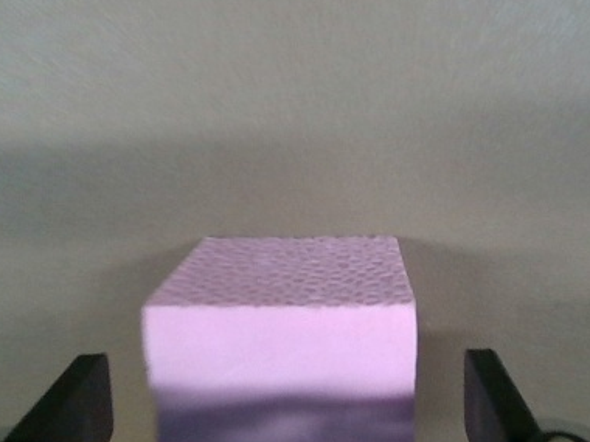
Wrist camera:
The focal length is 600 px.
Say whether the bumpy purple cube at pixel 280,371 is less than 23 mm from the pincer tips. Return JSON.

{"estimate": false}

